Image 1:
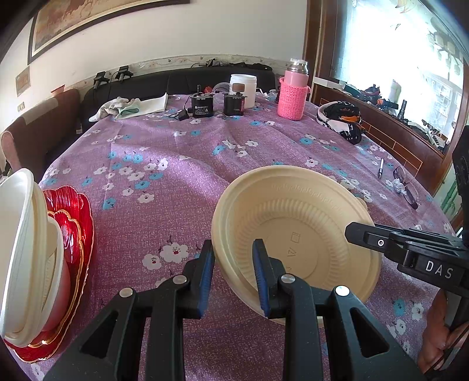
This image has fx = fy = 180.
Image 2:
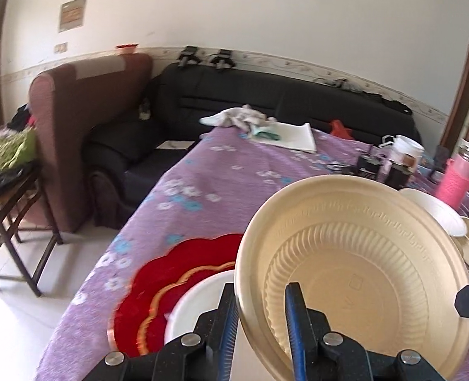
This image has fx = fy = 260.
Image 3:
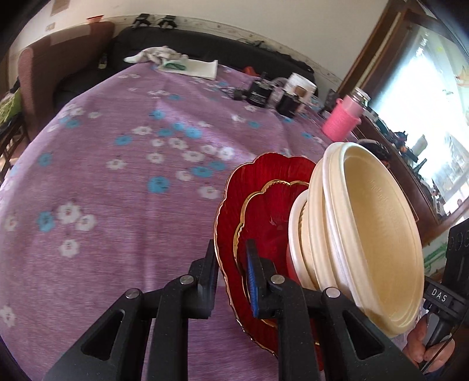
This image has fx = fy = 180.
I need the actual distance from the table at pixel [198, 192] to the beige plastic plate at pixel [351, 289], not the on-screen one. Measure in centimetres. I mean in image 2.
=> ~27.4 centimeters
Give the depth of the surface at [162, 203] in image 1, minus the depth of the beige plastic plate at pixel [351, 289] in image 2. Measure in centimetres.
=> 5.5 centimeters
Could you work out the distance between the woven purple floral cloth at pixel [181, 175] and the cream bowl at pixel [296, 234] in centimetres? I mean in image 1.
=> ~16.4 centimeters
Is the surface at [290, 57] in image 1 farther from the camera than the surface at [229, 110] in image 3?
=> yep
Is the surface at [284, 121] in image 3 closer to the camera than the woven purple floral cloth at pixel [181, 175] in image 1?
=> nope
